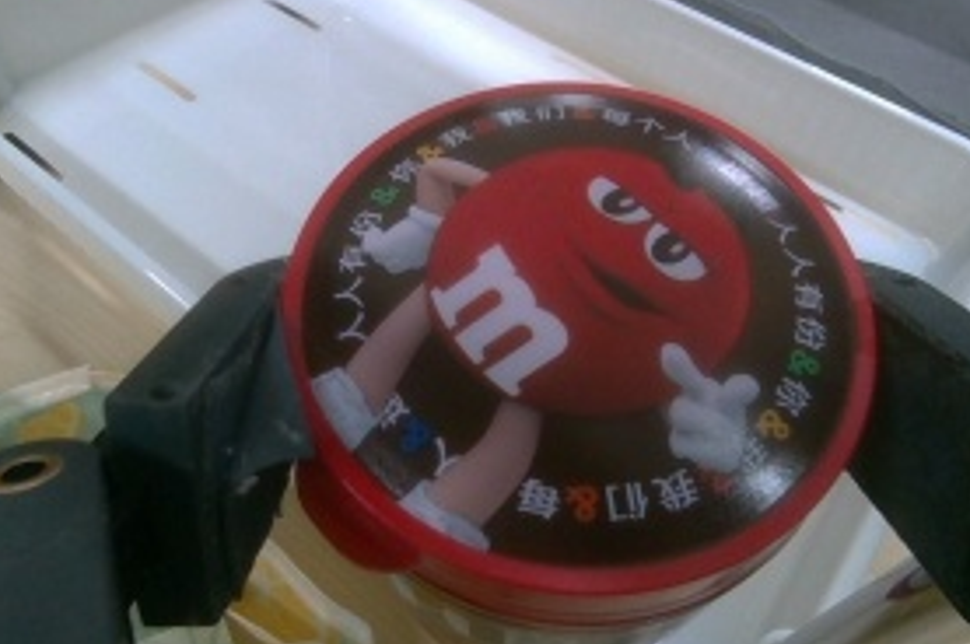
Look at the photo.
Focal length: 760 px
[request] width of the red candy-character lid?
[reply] 60 mm
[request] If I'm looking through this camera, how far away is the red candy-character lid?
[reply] 77 mm
